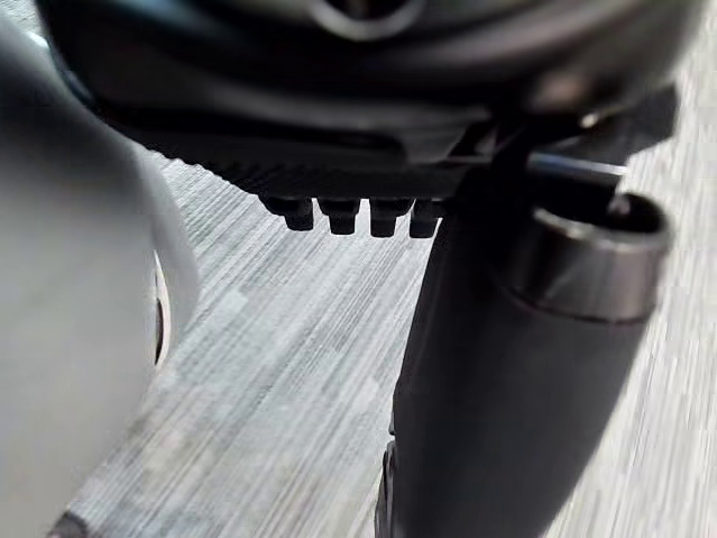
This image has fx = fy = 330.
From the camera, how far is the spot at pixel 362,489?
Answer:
Approximately 0.565 m
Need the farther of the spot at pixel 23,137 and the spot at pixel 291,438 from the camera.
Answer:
The spot at pixel 291,438
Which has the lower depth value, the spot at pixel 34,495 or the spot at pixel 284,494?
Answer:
The spot at pixel 34,495
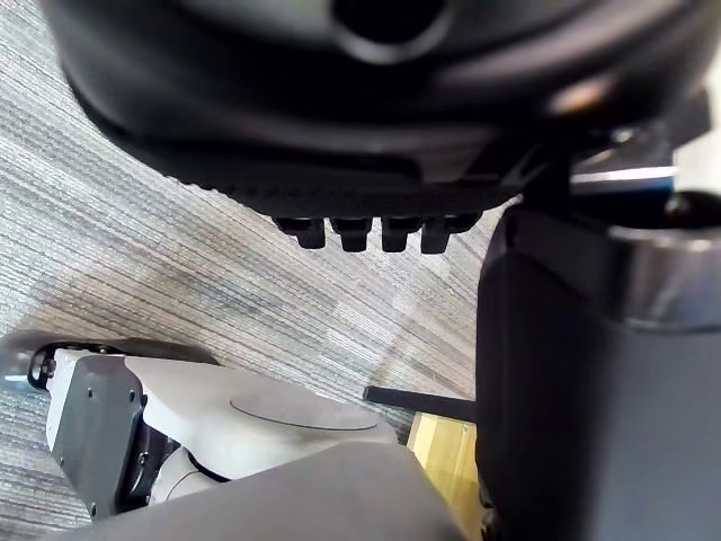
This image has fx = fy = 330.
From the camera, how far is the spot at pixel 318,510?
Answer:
Approximately 0.065 m
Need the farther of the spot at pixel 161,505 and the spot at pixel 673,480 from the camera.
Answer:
The spot at pixel 161,505
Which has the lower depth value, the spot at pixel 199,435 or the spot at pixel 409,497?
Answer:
The spot at pixel 409,497
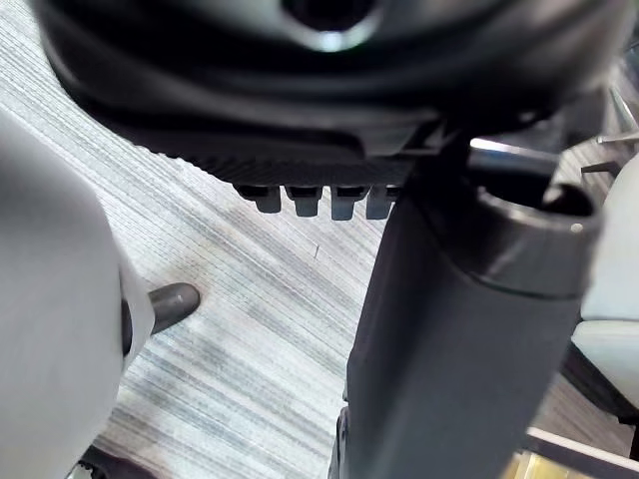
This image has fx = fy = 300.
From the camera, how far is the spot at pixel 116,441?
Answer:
Approximately 0.480 m
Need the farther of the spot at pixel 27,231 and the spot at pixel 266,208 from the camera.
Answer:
The spot at pixel 27,231
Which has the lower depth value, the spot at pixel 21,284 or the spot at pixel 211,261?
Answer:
The spot at pixel 21,284
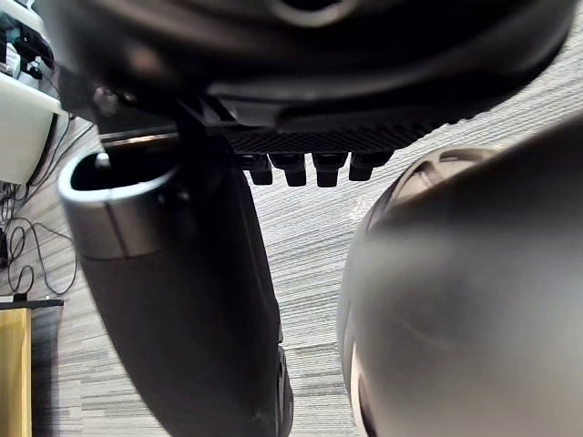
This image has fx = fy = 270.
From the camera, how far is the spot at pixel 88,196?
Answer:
Approximately 0.043 m
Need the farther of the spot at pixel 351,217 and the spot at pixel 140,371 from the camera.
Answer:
The spot at pixel 351,217
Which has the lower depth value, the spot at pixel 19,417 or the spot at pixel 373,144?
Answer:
The spot at pixel 373,144
